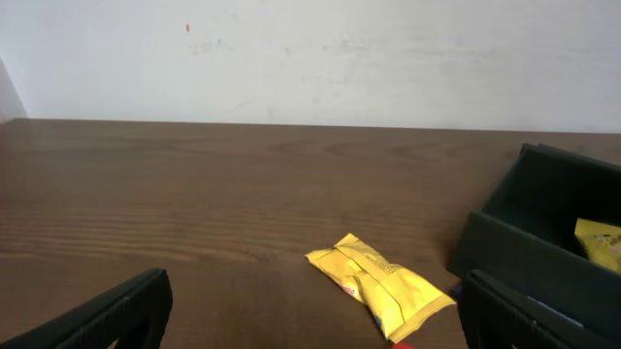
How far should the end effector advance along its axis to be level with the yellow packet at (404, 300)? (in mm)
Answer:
about 113 mm
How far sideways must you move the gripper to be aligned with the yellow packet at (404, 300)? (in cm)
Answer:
right 7.5 cm
